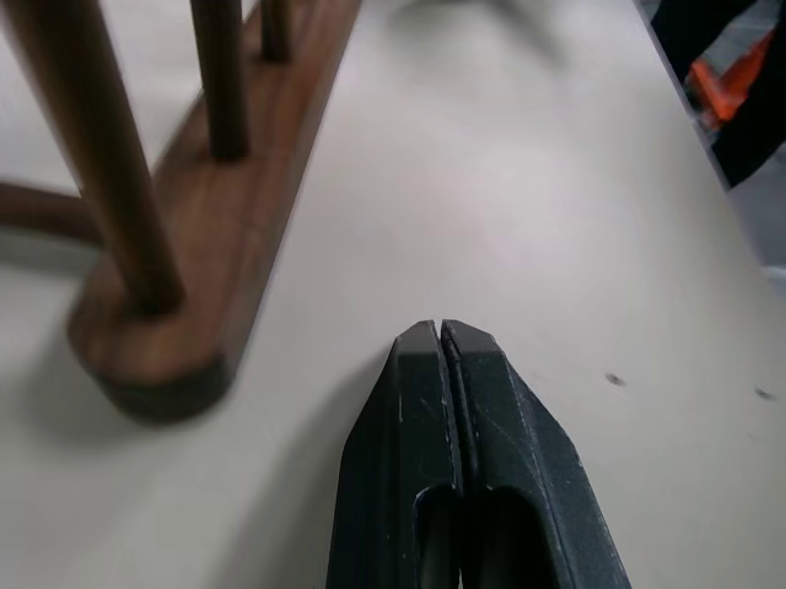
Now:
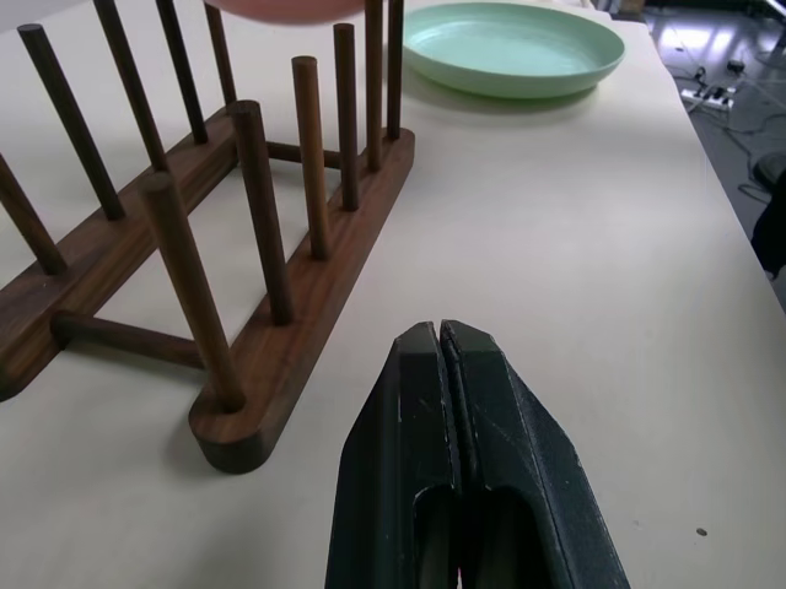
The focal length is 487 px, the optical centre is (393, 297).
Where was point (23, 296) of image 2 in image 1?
out of view
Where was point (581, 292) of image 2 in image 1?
[477, 95]
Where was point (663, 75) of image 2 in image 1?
out of view
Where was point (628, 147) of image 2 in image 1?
out of view
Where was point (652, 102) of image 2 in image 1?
out of view
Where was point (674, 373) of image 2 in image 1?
[587, 193]
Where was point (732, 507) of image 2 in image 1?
[650, 344]
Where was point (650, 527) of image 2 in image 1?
[558, 374]
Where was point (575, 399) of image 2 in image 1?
[467, 221]
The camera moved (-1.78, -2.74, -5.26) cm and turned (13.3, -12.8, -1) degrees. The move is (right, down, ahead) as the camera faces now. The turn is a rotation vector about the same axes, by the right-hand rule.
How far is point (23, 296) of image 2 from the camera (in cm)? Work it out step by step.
Same point in image 1: out of view, so can't triangulate
Depth by eye ≈ 18.5 cm
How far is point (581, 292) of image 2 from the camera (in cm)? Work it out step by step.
Same point in image 1: (477, 95)
Lens distortion: small
With the camera's turn undone = (477, 95) rotated by (-13.3, 12.8, 1) degrees = (589, 212)
Disparity in y = 212 - 292 = -80 px
Pixels from centre = 212 - 297 = -85 px
Depth = (focal length · move down - pixels from centre · move ahead) / disparity = (487 · (-2.74) - (-85) · (-5.26)) / (-80) = (-1334.38 - 447.1) / (-80) = -1781.48 / (-80) = 22.3 cm
